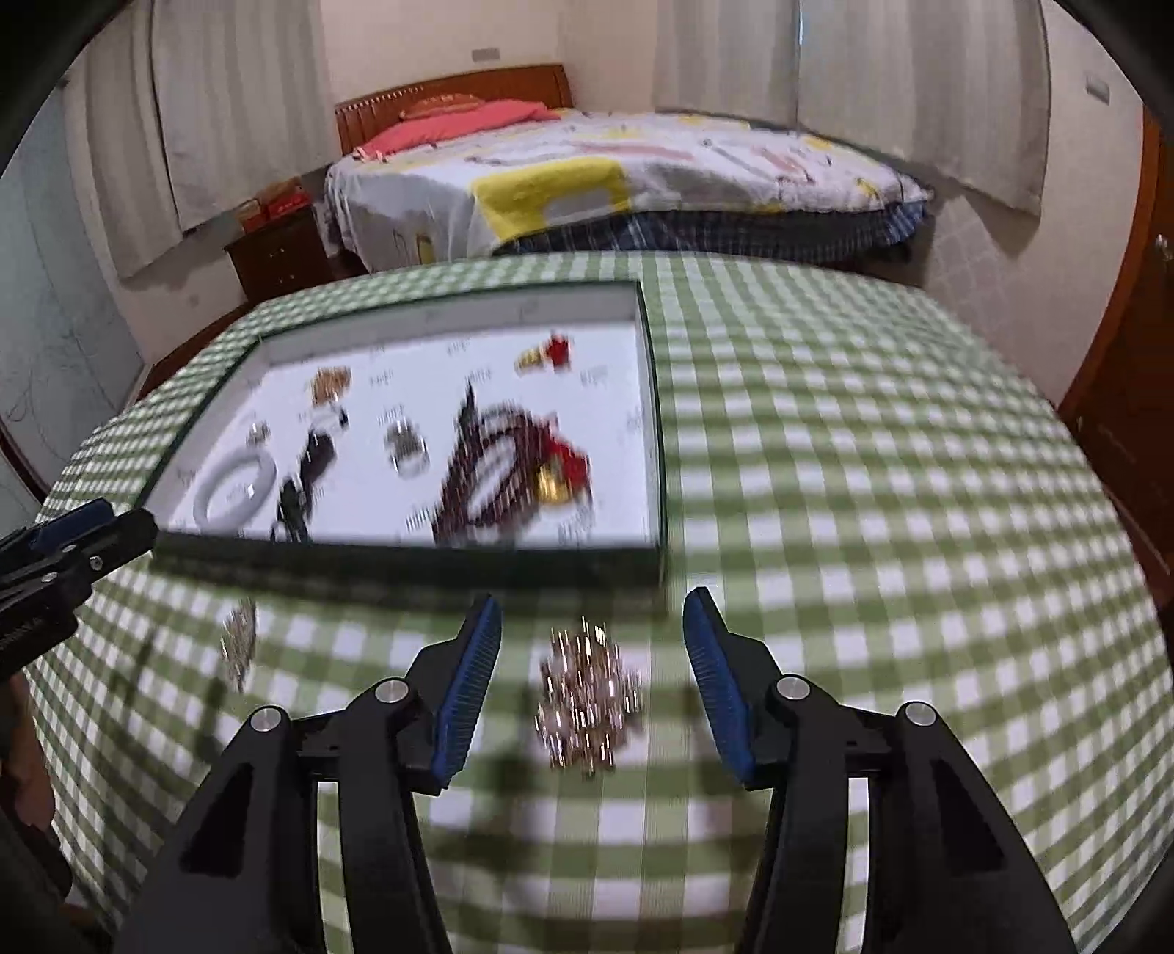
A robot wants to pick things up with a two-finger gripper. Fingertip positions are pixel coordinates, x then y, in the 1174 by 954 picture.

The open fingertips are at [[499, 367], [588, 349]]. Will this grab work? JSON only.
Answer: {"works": true}

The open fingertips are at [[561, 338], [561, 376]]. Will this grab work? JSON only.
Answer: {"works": true}

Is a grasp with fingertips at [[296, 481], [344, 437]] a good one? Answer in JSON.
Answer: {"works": false, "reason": "slips"}

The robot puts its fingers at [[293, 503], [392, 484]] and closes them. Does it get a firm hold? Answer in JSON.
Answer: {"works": false, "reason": "slips"}

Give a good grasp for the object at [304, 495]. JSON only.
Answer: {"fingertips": [[288, 468], [333, 476]]}

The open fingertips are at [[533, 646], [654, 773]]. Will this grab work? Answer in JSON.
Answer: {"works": false, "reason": "slips"}

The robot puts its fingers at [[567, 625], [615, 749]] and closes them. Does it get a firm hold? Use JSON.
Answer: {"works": false, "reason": "slips"}

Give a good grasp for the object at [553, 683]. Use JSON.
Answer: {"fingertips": [[503, 654], [682, 721]]}

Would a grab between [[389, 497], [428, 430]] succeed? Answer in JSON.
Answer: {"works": false, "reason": "slips"}

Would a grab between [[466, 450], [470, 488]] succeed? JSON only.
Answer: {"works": false, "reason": "misses"}

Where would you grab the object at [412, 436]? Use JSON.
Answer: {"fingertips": [[377, 452], [431, 430]]}

